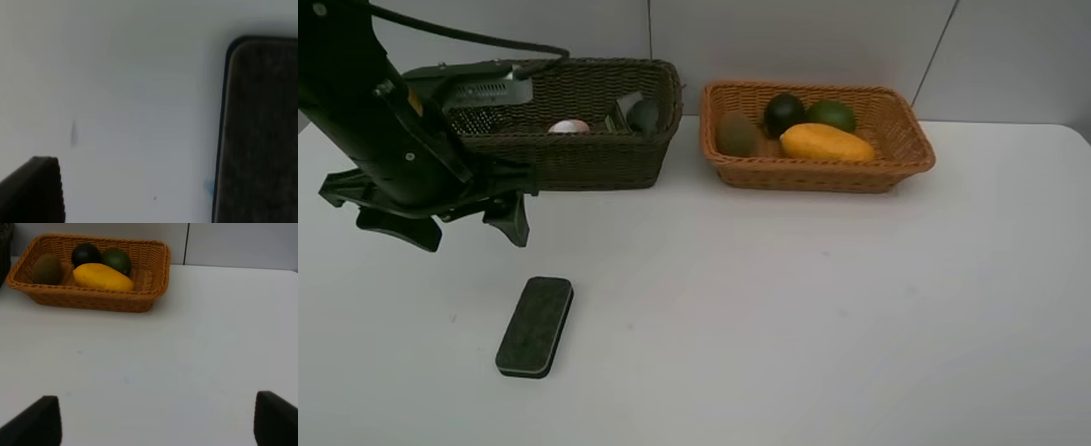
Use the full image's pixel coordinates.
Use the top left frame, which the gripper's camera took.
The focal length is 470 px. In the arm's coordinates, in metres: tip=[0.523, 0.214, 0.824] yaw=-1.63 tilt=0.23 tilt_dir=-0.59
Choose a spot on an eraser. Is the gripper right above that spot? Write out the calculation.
Eraser: at (278, 132)
Where the gripper would land: (181, 75)
Error right in the picture ≈ 0.041 m
Error up in the picture ≈ -0.024 m
Picture right, in the arm's axes = (cos(yaw), sin(yaw)) = (cos(-1.63), sin(-1.63)) = (-0.059, -0.998)
Picture up, in the arm's axes = (-sin(yaw), cos(yaw)) = (0.998, -0.059)
Move = error right · picture right + error up · picture up = 0.041 · (-0.059, -0.998) + (-0.024) · (0.998, -0.059) = (-0.026, -0.040) m
New position = tip + move = (0.523, 0.214) + (-0.026, -0.040) = (0.497, 0.174) m
Length of the move = √((-0.026)² + (-0.040)²) = 0.048 m
Lined up (within 0.02 m)? 0.048 ≥ 0.02, so no
